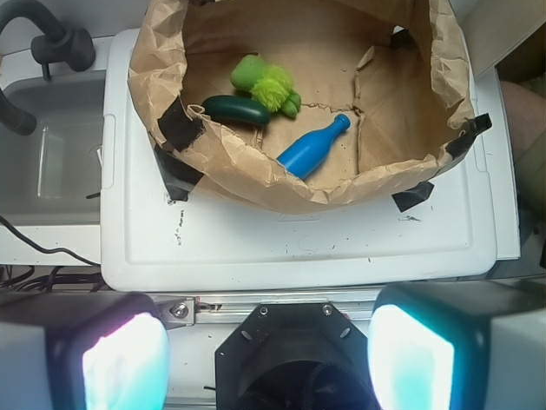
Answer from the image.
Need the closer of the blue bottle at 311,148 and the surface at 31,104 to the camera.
the blue bottle at 311,148
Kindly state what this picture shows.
The picture shows a robotic gripper positioned near a brown paper enclosure holding a few green and blue objects, on a white surface beside a grey sink.
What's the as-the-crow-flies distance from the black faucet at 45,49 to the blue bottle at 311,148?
0.311 meters
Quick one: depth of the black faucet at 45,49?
0.282 meters
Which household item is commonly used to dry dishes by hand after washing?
A dish towel.
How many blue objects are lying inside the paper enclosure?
There is one blue object inside the paper enclosure.
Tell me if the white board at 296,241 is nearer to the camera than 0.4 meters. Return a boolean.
true
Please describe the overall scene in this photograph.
A crumpled brown paper enclosure, held with pieces of black tape, rests on a white surface and contains a blue bottle, a dark green elongated object and a fuzzy bright green item. A grey sink with a dark faucet is at the left. Parts of the gripper, with brightly glowing pads, appear along the bottom edge.
